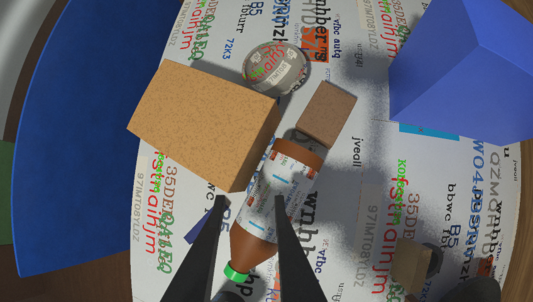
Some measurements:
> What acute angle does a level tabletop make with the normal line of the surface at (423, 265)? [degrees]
90°
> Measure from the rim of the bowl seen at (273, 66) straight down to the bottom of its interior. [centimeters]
2.6 cm
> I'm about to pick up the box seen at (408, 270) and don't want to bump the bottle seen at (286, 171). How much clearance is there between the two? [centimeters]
14.2 cm
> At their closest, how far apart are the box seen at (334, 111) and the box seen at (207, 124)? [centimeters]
2.4 cm
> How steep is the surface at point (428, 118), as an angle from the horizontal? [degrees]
90°
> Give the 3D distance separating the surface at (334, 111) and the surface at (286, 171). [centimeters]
9.8 cm
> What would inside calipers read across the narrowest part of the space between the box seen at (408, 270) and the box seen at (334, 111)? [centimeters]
15.5 cm
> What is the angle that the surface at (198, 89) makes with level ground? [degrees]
0°
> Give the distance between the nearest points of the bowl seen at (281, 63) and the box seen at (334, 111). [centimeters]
2.0 cm
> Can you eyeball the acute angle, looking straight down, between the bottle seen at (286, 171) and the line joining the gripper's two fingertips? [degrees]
63°
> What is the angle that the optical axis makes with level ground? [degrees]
78°
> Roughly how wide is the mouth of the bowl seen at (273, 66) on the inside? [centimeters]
7.9 cm
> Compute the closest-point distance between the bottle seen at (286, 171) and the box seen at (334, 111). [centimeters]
2.1 cm
